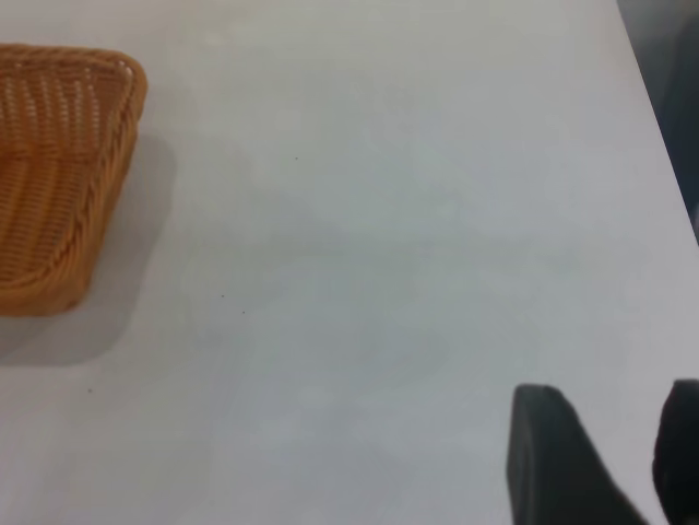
estimated 3D distance, point [622, 47] to the basket near [66, 163] - 0.502 m
the basket near [66, 163] depth (from camera) - 0.515 m
point [622, 47]/point [250, 295] farther from lens - point [622, 47]
point [664, 381] depth (from camera) - 0.454 m
point [296, 174] depth - 0.535 m
closest between point [249, 55] and point [26, 326] - point [26, 326]
point [241, 50] distance from viewpoint - 0.604 m
